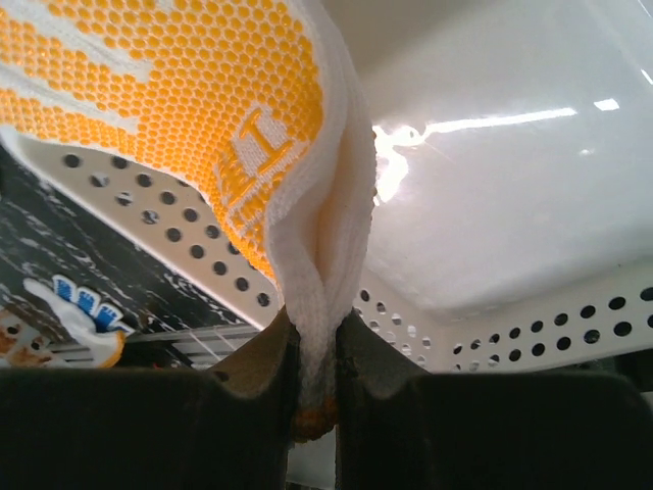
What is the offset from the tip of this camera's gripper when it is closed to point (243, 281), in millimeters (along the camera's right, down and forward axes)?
(-43, -2, 67)

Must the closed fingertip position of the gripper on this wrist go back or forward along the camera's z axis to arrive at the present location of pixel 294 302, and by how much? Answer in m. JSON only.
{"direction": "back", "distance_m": 0.044}

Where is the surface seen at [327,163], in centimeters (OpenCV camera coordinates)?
(0.0, -2.3, 10.8)

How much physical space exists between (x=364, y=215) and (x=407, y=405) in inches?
3.18

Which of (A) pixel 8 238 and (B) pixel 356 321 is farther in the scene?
(A) pixel 8 238

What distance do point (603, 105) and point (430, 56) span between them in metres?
0.073

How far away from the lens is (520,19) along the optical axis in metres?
0.150

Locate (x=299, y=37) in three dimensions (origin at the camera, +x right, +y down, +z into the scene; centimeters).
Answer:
(-0.7, -5.6, 10.4)

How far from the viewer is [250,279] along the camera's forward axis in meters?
0.216

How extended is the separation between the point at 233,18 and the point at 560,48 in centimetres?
12.6

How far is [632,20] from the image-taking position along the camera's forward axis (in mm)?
141

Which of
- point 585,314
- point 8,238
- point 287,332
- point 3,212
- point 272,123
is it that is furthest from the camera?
point 8,238

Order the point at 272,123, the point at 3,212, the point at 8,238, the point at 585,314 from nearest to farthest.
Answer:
the point at 272,123, the point at 585,314, the point at 3,212, the point at 8,238

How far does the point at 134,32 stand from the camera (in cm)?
10.7

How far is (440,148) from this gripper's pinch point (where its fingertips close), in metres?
0.102

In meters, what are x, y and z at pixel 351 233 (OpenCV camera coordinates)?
(0.007, -0.005, 0.112)

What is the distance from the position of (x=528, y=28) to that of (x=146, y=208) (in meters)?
0.188

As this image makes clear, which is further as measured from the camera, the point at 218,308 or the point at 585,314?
the point at 218,308

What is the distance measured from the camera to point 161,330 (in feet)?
1.648

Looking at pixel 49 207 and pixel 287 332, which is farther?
pixel 49 207

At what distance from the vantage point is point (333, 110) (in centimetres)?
10.7

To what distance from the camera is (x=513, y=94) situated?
0.169 m

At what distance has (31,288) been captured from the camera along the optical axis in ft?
1.753

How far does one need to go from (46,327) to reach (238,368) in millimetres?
754

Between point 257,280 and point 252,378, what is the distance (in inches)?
5.82

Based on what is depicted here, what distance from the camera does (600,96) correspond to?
0.160 m

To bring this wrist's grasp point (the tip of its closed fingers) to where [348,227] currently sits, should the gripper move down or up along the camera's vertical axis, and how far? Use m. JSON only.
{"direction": "up", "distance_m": 0.026}
